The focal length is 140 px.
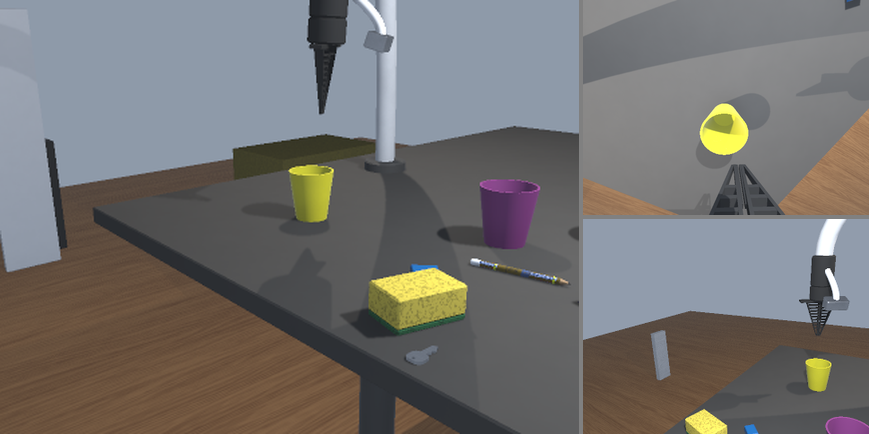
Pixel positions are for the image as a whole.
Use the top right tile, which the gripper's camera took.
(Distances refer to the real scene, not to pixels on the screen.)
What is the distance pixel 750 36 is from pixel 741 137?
173mm

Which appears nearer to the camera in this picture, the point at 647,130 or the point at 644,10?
the point at 644,10

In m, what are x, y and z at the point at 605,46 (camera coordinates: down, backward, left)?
(-0.107, -0.241, 0.212)

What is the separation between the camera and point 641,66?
0.824ft

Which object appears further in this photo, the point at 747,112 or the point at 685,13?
the point at 747,112

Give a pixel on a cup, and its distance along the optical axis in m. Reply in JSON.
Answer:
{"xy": [724, 130], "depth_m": 0.270}

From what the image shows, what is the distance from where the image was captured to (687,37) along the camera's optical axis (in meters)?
0.237

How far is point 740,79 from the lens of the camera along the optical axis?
0.260m

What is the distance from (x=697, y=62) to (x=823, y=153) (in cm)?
33.6

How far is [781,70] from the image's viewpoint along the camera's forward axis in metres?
0.256

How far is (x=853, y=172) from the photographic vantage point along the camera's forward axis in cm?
144.9

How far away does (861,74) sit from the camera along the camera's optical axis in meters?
0.259

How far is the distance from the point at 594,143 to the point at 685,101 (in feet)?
0.740

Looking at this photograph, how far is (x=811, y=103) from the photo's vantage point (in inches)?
10.86

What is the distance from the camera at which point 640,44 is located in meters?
0.240

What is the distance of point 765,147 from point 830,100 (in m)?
0.161

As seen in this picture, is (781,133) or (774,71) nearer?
(774,71)

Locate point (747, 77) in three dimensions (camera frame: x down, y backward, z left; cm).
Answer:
(-5.6, -25.9, -4.0)
